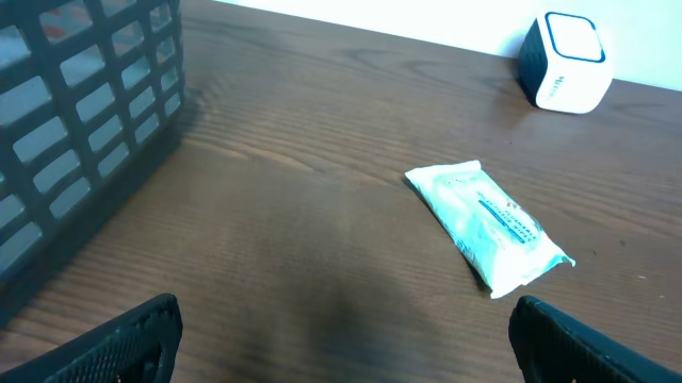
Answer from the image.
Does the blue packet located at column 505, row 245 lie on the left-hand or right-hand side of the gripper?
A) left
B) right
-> B
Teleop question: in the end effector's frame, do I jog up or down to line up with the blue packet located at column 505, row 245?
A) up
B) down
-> B
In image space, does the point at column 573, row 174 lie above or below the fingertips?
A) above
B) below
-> A
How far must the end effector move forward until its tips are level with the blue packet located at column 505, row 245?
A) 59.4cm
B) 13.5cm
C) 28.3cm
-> B
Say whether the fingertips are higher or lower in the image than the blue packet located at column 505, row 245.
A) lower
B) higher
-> A
